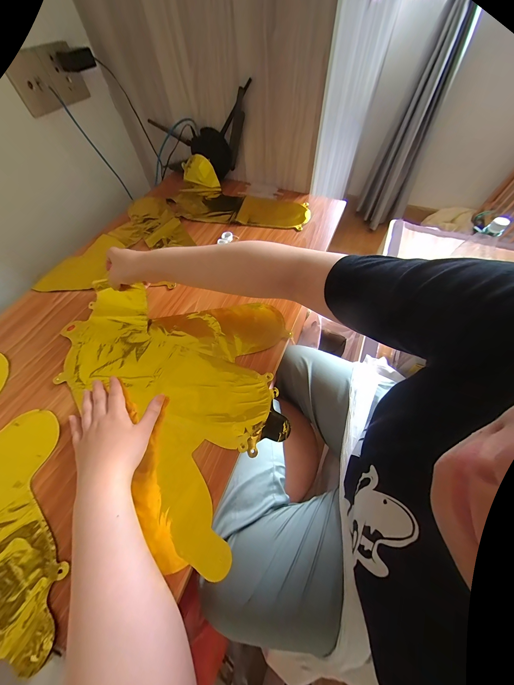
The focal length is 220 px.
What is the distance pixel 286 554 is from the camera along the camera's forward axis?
1.287 ft

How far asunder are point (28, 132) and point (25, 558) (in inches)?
33.59

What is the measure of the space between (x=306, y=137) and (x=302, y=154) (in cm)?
3.4

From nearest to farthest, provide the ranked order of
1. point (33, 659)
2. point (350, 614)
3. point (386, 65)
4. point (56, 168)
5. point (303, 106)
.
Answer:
point (33, 659) → point (350, 614) → point (303, 106) → point (56, 168) → point (386, 65)

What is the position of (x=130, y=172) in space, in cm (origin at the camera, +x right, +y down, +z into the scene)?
(-43.0, -58.0, 76.7)

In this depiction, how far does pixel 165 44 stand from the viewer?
19.80 inches

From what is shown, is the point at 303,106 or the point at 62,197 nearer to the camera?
the point at 303,106

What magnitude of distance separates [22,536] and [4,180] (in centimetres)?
80.9

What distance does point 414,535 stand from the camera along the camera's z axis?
25.2 cm

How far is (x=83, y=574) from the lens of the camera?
0.677 feet

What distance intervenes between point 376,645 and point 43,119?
1.078m

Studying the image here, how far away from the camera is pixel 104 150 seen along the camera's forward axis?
70.7 centimetres

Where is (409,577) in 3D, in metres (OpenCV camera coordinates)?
(0.158, 0.243, 0.233)

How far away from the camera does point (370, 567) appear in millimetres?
265

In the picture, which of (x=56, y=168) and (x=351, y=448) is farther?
(x=56, y=168)

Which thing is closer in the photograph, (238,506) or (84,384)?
(84,384)

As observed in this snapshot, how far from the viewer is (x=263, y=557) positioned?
1.256ft

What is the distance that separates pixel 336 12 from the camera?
397 mm

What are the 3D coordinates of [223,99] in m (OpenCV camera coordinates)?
(-0.079, -0.577, 0.534)

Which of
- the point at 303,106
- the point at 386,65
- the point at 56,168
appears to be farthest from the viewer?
the point at 386,65

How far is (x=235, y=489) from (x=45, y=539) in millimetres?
276

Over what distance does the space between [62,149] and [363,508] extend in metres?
1.020

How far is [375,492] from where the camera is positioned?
31.6cm
